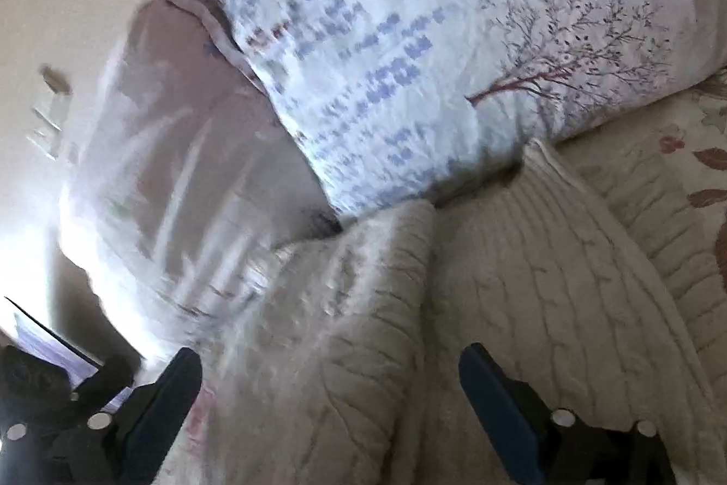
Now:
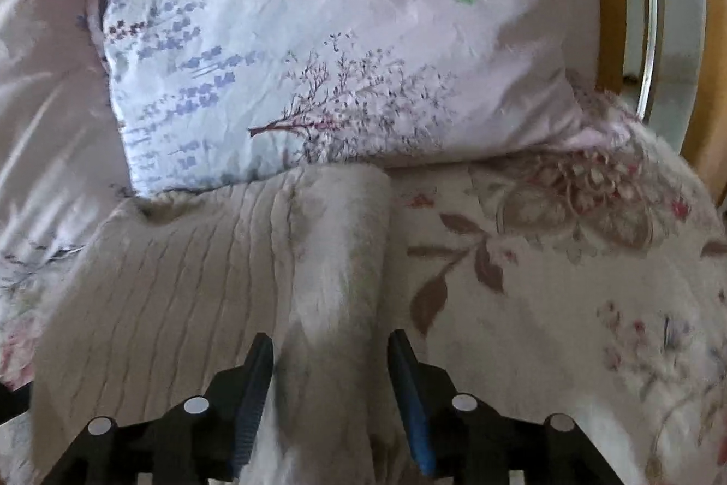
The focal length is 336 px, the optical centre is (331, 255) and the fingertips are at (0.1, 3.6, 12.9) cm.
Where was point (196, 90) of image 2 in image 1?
[387, 69]
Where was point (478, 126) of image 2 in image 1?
[690, 41]
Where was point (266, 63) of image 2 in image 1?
[461, 15]
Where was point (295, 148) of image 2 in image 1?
[528, 108]
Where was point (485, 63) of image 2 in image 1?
out of view
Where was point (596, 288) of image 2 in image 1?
out of view
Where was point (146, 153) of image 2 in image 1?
[343, 160]
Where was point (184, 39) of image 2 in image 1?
[347, 20]
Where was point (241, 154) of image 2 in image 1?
[466, 131]
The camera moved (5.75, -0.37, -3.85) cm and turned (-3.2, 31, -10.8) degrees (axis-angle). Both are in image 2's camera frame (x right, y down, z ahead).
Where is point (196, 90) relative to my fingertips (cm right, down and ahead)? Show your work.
Same point in image 1: (387, 69)
Lens distortion: too large to triangulate
Depth by eye ≈ 21.0 cm
Right of the camera ≈ -9.8 cm
Down from the camera ≈ -12.0 cm
From the fingertips = (right, down, depth) - fingertips = (-9.8, -12.0, 21.0) - (0.1, 3.6, 12.9) = (-9.9, -15.6, 8.1) cm
If I closed now, would that point be between the fingertips? no
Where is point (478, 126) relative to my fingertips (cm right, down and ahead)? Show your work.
Same point in image 1: (690, 41)
Lens distortion: too large to triangulate
Depth by eye ≈ 20.2 cm
Right of the camera ≈ 10.1 cm
Down from the camera ≈ -8.8 cm
From the fingertips = (right, down, depth) - fingertips = (10.1, -8.8, 20.2) - (0.1, 3.6, 12.9) = (10.0, -12.4, 7.3) cm
If I closed now, would that point be between the fingertips? no
